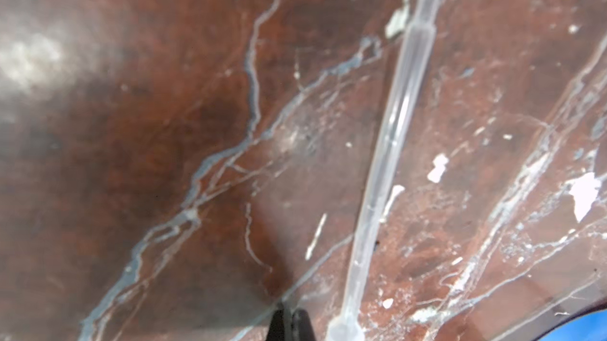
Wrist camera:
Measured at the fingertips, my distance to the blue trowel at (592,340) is 221 mm.
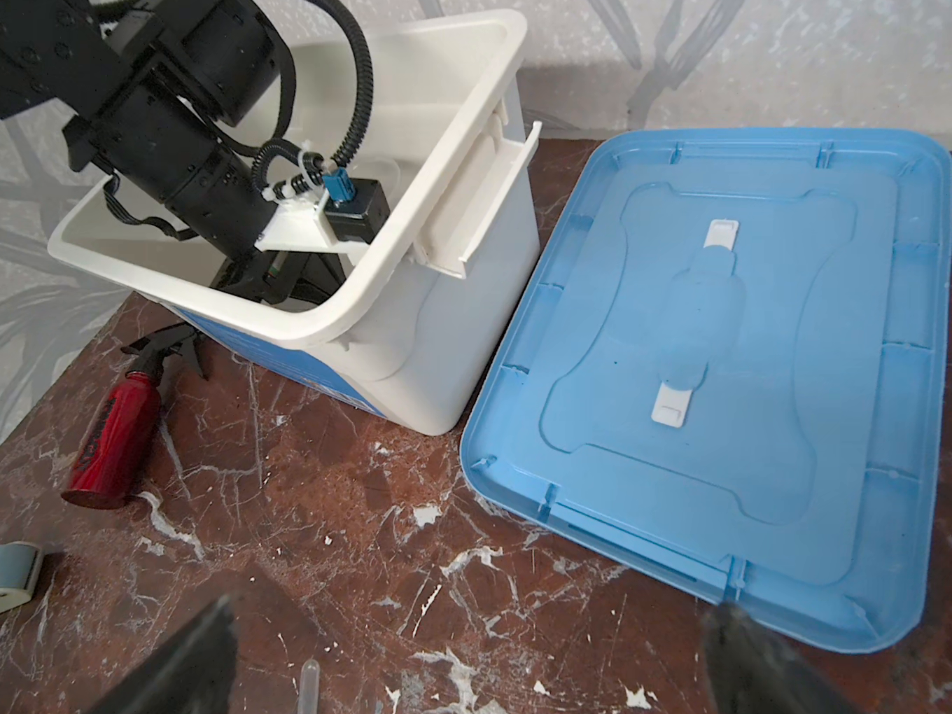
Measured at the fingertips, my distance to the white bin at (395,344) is 173 mm.
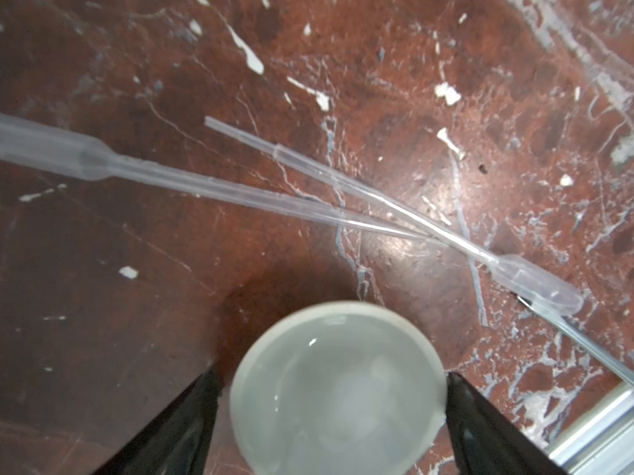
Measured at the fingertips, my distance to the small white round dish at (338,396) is 4 mm.
